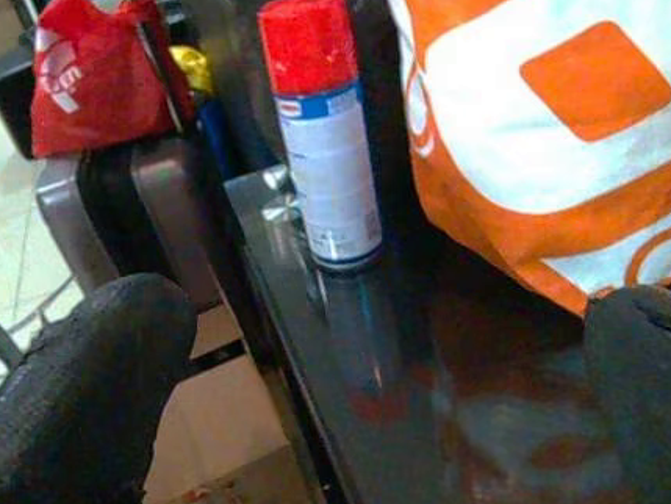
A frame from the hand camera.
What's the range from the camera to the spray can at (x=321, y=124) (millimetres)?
about 435 mm
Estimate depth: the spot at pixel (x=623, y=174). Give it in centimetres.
about 35.2 cm
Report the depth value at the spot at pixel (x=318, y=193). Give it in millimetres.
about 469 mm
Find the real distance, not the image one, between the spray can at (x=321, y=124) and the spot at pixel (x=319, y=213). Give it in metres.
about 0.074 m
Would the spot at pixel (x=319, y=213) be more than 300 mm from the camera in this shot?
yes
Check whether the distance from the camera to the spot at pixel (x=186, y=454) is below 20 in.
no
